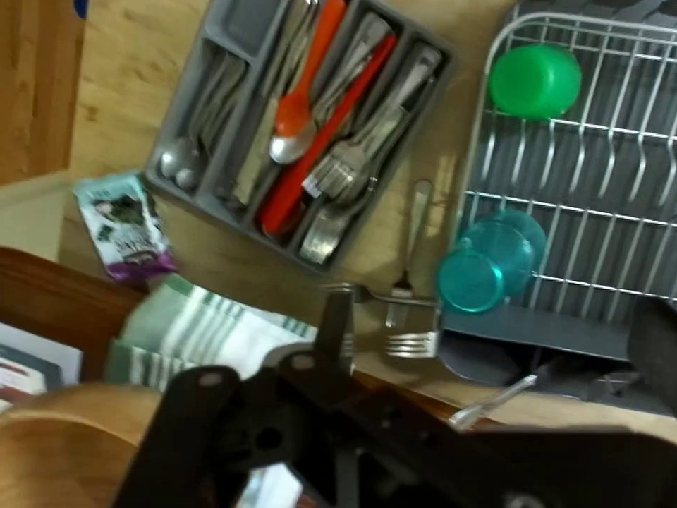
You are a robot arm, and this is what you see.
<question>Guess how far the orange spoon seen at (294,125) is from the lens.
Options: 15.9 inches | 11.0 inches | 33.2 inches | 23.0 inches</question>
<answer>23.0 inches</answer>
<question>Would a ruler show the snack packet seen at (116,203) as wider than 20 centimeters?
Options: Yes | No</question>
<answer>No</answer>
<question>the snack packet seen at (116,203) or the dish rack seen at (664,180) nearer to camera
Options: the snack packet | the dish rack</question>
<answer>the dish rack</answer>
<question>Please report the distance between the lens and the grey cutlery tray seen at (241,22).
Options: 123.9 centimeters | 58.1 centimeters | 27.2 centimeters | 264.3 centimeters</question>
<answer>58.1 centimeters</answer>
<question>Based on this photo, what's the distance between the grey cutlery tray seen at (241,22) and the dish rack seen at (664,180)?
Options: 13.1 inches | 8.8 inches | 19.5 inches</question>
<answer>19.5 inches</answer>
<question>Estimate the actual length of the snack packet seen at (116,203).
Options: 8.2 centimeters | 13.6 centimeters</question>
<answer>13.6 centimeters</answer>
